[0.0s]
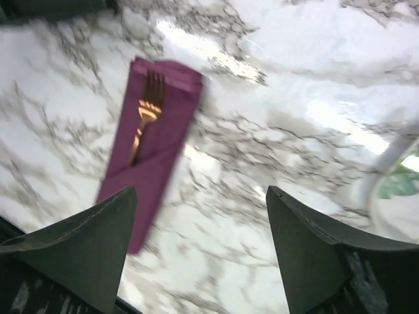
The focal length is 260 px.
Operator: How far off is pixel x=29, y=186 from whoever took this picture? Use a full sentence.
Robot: Looking through the camera, pixel x=29, y=186 is about 38.6cm away.
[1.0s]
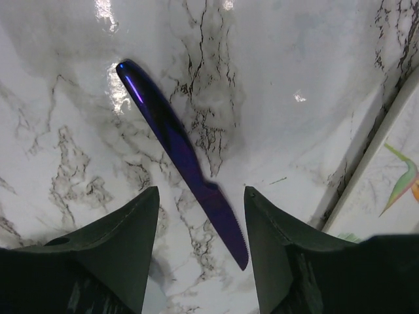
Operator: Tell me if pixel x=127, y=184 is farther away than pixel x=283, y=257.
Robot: yes
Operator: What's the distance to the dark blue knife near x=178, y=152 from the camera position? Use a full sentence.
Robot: The dark blue knife near x=178, y=152 lies at roughly 16.3cm from the camera.
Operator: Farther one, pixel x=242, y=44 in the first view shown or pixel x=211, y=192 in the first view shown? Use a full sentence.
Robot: Between pixel x=242, y=44 in the first view shown and pixel x=211, y=192 in the first view shown, the one lying at greater depth is pixel x=211, y=192 in the first view shown.
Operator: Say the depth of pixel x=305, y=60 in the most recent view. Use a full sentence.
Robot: The range from the camera to pixel x=305, y=60 in the most recent view is 13.8cm.
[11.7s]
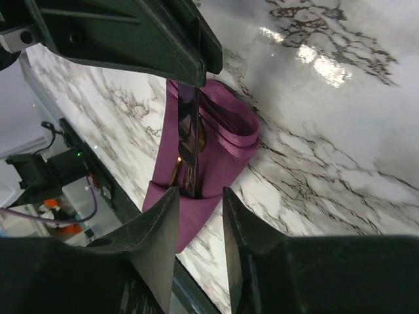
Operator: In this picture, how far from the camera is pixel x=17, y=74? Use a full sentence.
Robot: Measured from the camera, pixel x=17, y=74 is 60.2cm away.
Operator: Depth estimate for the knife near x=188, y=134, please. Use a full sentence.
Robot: The knife near x=188, y=134 lies at roughly 16.5cm from the camera.
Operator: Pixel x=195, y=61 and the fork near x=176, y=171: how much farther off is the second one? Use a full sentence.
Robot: The extra depth of the fork near x=176, y=171 over pixel x=195, y=61 is 15.2cm.
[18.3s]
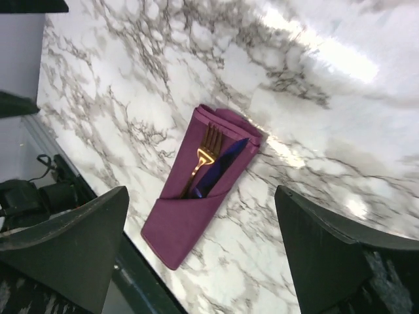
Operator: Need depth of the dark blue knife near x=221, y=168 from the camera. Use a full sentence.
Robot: The camera sees the dark blue knife near x=221, y=168 at a depth of 30.3cm.
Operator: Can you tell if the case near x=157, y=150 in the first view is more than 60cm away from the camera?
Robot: no
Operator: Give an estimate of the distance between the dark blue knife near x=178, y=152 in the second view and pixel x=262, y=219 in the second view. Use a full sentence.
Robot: From the dark blue knife near x=178, y=152 in the second view to pixel x=262, y=219 in the second view it is 8.2cm.
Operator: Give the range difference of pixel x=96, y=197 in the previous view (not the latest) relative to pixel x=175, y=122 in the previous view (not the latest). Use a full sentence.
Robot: Measured from the camera, pixel x=96, y=197 in the previous view (not the latest) sits behind pixel x=175, y=122 in the previous view (not the latest) by 39.1cm.
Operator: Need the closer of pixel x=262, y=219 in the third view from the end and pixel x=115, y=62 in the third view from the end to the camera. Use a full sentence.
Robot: In the comparison between pixel x=262, y=219 in the third view from the end and pixel x=115, y=62 in the third view from the end, the closer to the camera is pixel x=262, y=219 in the third view from the end.
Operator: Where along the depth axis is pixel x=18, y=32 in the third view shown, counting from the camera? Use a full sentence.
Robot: The depth of pixel x=18, y=32 in the third view shown is 12.2cm.
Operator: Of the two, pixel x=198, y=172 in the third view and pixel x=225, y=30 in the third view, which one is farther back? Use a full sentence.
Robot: Out of pixel x=198, y=172 in the third view and pixel x=225, y=30 in the third view, the one further from the camera is pixel x=198, y=172 in the third view.
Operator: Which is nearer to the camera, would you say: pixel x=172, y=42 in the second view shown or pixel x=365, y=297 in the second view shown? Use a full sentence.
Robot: Of pixel x=172, y=42 in the second view shown and pixel x=365, y=297 in the second view shown, the lower depth value goes to pixel x=365, y=297 in the second view shown.
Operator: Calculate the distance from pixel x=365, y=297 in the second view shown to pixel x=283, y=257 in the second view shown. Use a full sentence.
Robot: From pixel x=365, y=297 in the second view shown to pixel x=283, y=257 in the second view shown it is 3.1cm.
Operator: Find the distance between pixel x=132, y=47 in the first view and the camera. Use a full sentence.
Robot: Pixel x=132, y=47 in the first view appears at a camera distance of 30.0cm.
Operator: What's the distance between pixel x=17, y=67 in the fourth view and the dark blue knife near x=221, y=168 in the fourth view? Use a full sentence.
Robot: As the crow flies, pixel x=17, y=67 in the fourth view to the dark blue knife near x=221, y=168 in the fourth view is 57.1cm.
